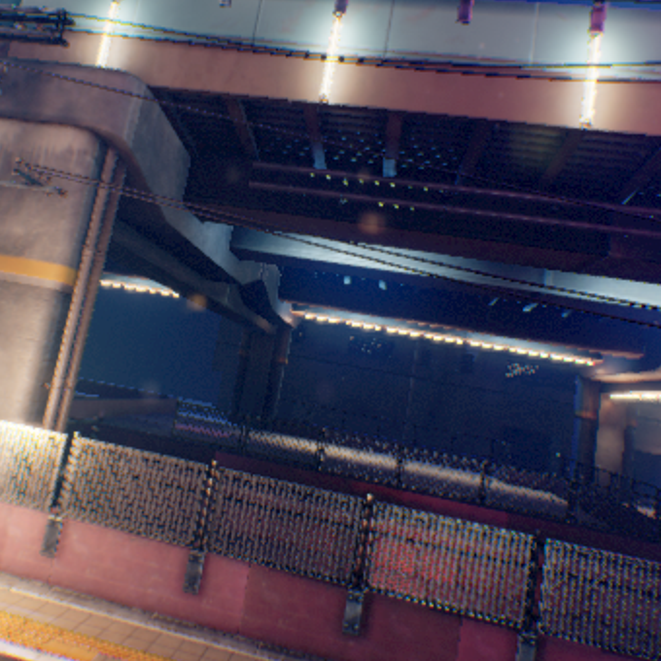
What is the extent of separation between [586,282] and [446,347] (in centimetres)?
3488

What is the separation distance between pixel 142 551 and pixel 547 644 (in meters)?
5.79

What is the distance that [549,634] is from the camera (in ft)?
30.1

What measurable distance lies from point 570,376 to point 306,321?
71.0 ft

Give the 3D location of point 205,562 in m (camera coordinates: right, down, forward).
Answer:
(-1.90, 3.40, 9.49)

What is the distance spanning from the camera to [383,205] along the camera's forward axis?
1530 centimetres

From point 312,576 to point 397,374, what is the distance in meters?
43.6

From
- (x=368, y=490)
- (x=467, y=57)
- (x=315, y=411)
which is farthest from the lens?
(x=315, y=411)

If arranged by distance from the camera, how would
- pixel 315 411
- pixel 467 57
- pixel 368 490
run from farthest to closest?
pixel 315 411, pixel 368 490, pixel 467 57

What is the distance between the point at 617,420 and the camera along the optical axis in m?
40.3

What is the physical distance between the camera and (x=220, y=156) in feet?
52.5

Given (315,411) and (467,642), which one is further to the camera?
(315,411)

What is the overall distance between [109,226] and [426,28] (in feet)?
25.4

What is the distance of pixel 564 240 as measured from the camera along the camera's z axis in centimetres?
1523

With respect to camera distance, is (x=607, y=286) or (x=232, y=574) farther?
(x=607, y=286)

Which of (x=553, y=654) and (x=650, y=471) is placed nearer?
(x=553, y=654)

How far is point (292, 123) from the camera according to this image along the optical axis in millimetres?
14060

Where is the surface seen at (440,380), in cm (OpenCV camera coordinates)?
(913, 394, 5493)

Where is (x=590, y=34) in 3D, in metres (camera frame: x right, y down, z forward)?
(5.00, -5.80, 12.08)

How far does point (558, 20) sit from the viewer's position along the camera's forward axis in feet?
39.9

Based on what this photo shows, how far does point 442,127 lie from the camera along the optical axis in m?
13.4

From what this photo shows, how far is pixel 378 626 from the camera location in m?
9.27

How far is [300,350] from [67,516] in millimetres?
43663
